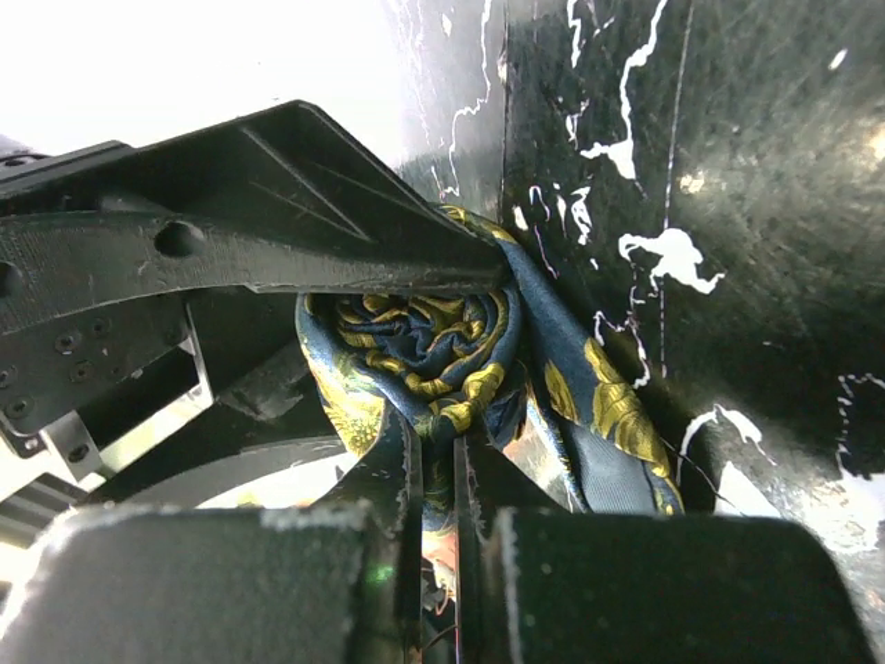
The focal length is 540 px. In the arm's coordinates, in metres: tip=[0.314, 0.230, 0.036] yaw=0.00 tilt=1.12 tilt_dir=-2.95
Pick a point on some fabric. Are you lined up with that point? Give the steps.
Fabric: at (459, 363)
Going straight down, the gripper lands at: (518, 372)
Gap right in the picture ≈ -0.002 m
Gap up in the picture ≈ 0.018 m
Picture right, in the arm's axes = (cos(yaw), sin(yaw)) = (cos(0.00), sin(0.00)) = (1.000, 0.000)
Picture up, in the arm's axes = (-sin(yaw), cos(yaw)) = (0.000, 1.000)
Move = gap right × picture right + gap up × picture up = -0.002 × (1.000, 0.000) + 0.018 × (0.000, 1.000) = (-0.002, 0.018) m
Goal = tip + move = (0.314, 0.230) + (-0.002, 0.018) = (0.312, 0.248) m
Length of the move = √((-0.002)² + 0.018²) = 0.018 m
Lined up (within 0.02 m)? 0.018 < 0.02, so yes
